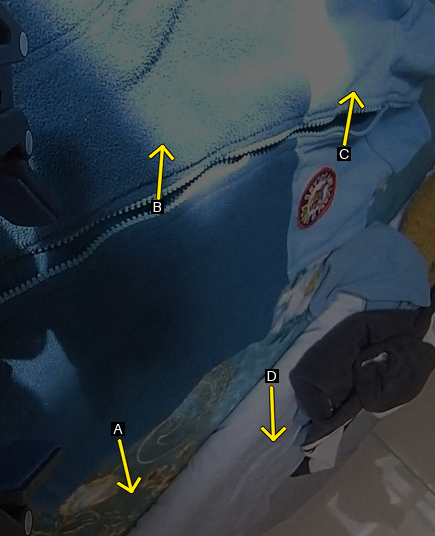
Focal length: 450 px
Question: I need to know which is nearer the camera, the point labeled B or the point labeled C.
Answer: Between the point labeled B and the point labeled C, the one that comes first in depth is the point labeled B.

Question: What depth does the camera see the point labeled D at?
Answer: The range from the camera to the point labeled D is 61.6cm.

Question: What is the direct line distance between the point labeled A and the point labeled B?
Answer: The direct distance between the point labeled A and the point labeled B works out to 43.2cm.

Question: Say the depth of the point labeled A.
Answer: The camera is separated from the point labeled A by 48.9cm.

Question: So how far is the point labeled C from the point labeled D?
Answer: From the point labeled C to the point labeled D it is 48.7cm.

